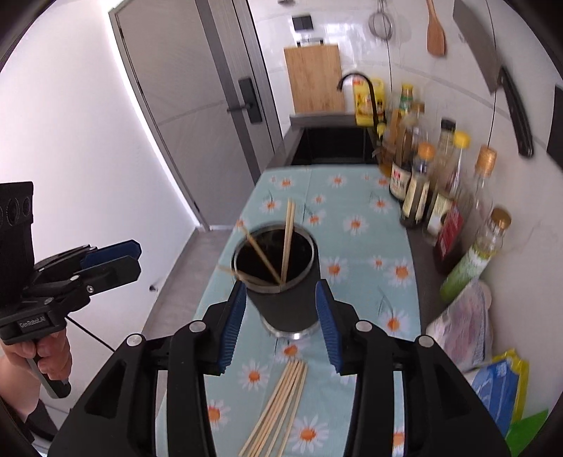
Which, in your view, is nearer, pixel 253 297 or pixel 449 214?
pixel 253 297

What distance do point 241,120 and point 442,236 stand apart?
45.57 inches

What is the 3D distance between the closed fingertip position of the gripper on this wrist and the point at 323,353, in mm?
244

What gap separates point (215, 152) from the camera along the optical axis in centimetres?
132.0

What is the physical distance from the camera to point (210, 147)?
129.7 cm

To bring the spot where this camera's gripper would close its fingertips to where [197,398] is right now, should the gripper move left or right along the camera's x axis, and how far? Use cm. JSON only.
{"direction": "left", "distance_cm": 2.4}

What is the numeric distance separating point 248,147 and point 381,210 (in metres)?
0.999

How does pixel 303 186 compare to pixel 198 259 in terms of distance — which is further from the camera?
pixel 198 259

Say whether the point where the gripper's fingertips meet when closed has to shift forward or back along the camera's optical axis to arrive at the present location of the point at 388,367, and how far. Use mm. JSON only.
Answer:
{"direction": "back", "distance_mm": 75}

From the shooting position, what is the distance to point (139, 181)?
1275mm

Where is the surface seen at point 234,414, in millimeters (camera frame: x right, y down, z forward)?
(-73, 291, 249)

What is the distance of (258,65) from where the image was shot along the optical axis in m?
0.843

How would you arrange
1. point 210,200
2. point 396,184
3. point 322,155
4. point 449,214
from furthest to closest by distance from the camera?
point 210,200
point 322,155
point 396,184
point 449,214

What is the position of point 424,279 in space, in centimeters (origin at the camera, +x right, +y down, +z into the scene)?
(28.0, 8.9, 34.4)

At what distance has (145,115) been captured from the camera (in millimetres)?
1143

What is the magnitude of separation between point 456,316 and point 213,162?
4.929ft

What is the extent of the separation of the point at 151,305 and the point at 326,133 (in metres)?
1.682

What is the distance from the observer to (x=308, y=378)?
27.9 centimetres

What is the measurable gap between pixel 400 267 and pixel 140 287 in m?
1.618

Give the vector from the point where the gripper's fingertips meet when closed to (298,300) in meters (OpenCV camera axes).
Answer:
(0.021, 0.044, 0.121)

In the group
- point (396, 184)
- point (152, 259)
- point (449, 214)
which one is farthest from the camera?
point (152, 259)

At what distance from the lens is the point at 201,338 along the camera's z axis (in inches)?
2.82

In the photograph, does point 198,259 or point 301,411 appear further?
point 198,259

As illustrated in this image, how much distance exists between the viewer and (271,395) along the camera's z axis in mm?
268

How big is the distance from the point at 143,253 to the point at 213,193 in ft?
2.359

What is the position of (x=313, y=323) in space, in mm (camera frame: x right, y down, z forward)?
(56, 149, 330)

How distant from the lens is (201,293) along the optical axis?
1502 millimetres
